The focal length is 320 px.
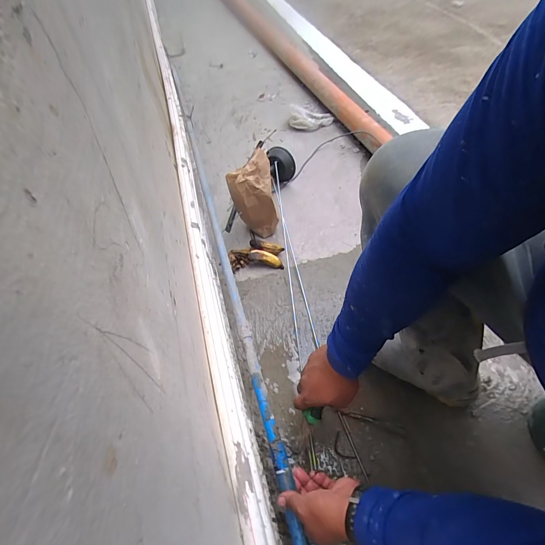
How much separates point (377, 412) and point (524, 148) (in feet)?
1.93

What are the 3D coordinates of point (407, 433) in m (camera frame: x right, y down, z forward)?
(0.268, 0.320, 0.644)

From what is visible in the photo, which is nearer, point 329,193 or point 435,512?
point 435,512

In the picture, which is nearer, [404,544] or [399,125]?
[404,544]

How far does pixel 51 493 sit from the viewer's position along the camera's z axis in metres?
0.08

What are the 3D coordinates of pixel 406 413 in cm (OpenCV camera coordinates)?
(27.5, 28.8, 66.4)

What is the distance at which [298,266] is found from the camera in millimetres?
915

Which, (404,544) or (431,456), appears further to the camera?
(431,456)

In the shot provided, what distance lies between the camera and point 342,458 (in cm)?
62.6

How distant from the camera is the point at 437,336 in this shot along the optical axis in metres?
0.55

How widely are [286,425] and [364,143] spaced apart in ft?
3.37

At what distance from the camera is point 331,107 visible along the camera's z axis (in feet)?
4.35

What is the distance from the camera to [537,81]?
0.602ft

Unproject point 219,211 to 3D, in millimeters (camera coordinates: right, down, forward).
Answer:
(-178, -204, 1082)

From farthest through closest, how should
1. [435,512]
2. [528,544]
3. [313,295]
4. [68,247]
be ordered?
1. [313,295]
2. [435,512]
3. [528,544]
4. [68,247]

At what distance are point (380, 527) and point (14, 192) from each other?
455mm

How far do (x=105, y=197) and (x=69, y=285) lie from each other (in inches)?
3.40

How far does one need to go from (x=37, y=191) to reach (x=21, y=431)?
7.6 centimetres

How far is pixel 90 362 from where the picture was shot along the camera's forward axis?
121mm

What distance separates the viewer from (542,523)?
0.865 ft

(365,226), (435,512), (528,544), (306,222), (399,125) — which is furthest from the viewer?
(399,125)

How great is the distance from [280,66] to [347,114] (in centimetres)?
58.3

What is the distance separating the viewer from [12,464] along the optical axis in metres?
0.07
